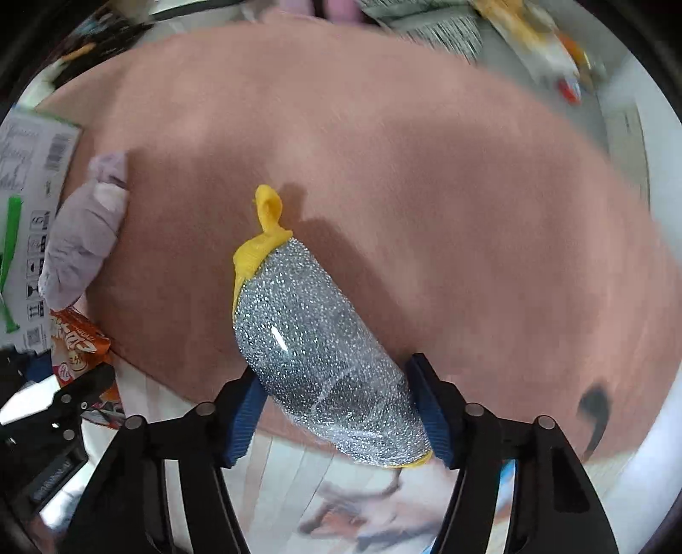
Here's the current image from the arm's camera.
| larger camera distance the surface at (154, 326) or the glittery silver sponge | the surface at (154, 326) |
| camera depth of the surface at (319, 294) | 94 millimeters |
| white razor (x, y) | can't see any white razor |
